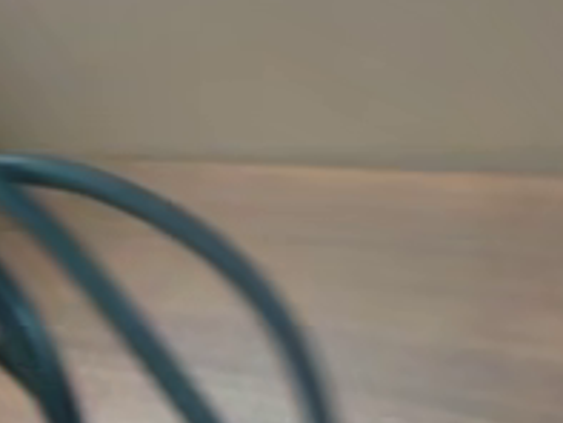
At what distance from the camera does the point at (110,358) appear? 750 mm
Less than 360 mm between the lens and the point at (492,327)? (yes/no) no
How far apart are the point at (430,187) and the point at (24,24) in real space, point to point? 462 mm
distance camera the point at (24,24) 958 mm
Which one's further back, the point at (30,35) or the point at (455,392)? the point at (30,35)
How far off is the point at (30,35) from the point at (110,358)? 391 mm
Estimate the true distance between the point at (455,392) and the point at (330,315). 134 mm
